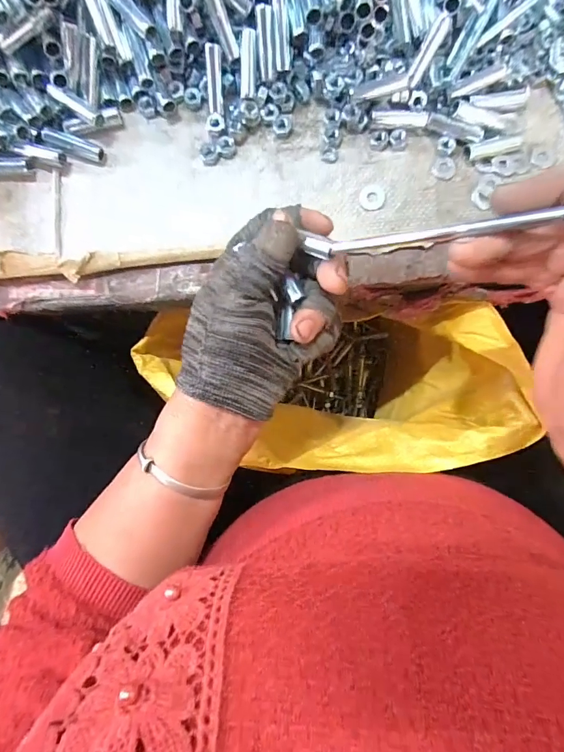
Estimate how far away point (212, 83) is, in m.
0.296
